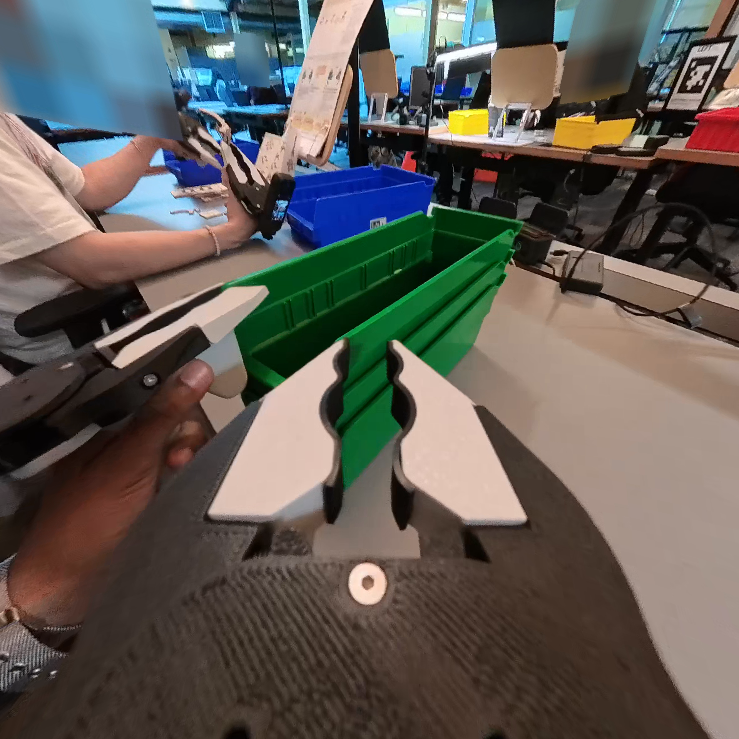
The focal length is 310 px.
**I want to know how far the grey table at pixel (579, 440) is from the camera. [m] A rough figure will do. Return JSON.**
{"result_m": 0.31}

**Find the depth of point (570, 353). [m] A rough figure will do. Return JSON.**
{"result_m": 0.41}

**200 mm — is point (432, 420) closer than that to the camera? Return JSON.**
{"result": true}

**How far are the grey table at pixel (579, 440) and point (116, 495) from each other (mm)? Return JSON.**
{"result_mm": 370}

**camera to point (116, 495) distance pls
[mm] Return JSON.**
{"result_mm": 159}

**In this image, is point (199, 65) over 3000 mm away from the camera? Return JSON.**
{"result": true}

